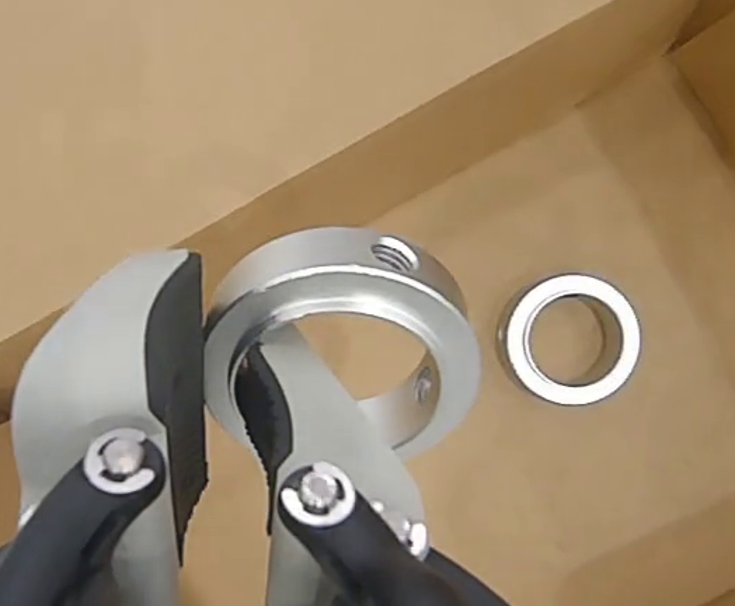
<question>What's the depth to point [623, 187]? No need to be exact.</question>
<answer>29 cm</answer>
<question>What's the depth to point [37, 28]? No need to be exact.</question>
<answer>26 cm</answer>
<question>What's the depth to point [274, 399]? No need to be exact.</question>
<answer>11 cm</answer>
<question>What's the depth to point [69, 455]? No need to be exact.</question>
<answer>8 cm</answer>
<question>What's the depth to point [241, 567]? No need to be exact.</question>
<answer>27 cm</answer>
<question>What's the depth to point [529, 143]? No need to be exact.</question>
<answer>29 cm</answer>
